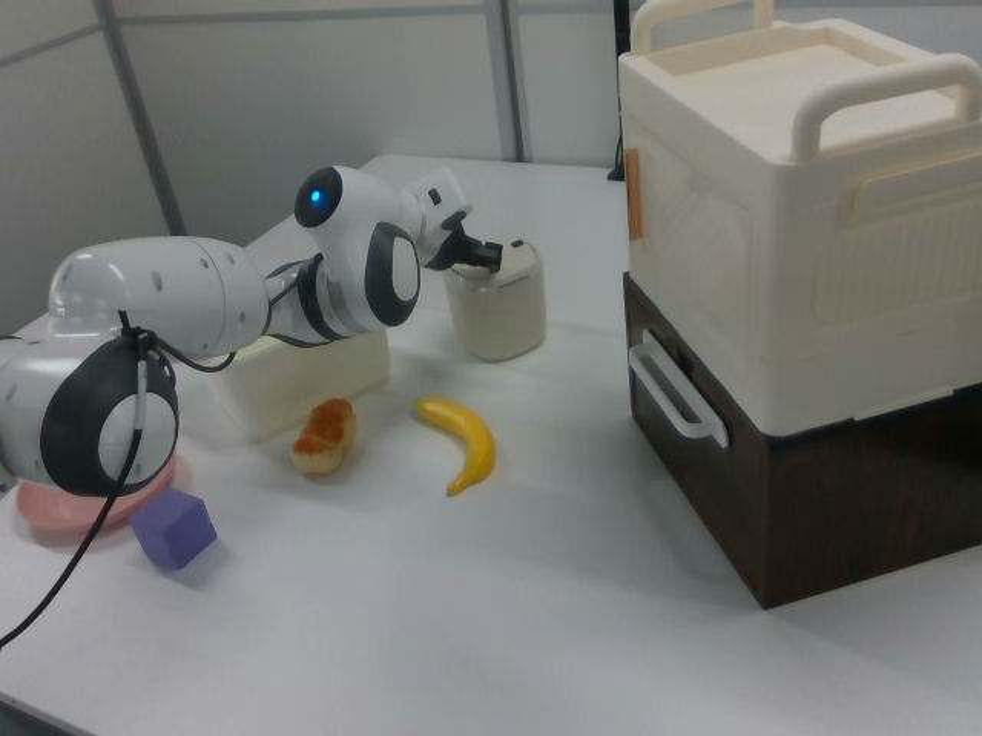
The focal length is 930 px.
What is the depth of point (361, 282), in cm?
98.4
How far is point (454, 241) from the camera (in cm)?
114.1
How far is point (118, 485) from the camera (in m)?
0.67
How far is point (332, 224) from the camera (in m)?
0.97
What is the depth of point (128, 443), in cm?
65.9
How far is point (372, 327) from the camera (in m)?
1.02
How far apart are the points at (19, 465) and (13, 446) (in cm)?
1.6
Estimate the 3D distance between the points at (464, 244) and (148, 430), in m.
0.57
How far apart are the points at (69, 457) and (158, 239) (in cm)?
21.7
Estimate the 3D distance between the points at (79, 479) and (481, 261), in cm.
67.7
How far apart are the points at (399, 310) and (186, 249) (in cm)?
27.9
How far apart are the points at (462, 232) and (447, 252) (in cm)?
3.8
